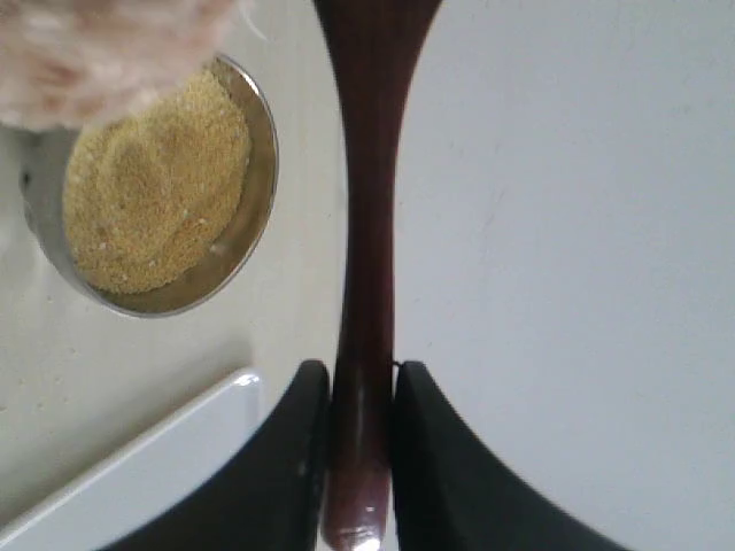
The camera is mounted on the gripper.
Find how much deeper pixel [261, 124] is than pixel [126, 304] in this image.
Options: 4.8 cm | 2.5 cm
4.8 cm
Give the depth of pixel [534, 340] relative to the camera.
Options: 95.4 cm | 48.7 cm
48.7 cm
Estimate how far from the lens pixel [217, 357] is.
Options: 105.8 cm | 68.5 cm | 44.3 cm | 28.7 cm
44.3 cm
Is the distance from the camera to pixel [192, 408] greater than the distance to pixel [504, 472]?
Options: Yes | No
Yes
